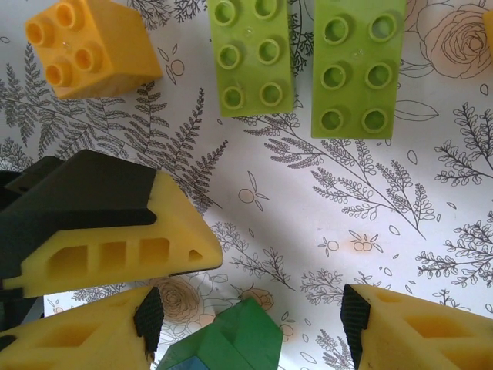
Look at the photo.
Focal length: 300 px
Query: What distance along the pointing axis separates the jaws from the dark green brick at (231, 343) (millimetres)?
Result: Still 27 mm.
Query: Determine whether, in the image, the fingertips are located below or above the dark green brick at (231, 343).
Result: The fingertips appear above the dark green brick at (231, 343) in the image.
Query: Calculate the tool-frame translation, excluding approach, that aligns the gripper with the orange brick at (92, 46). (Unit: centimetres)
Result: The alignment correction needed for the orange brick at (92, 46) in the gripper's own frame is 6.0 cm to the left and 7.1 cm up.
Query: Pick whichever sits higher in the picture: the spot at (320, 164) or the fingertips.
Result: In the picture, the spot at (320, 164) appears higher than the fingertips.
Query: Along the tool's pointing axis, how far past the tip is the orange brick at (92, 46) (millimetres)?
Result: The orange brick at (92, 46) is 57 mm ahead.
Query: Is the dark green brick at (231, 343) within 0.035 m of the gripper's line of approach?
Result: no
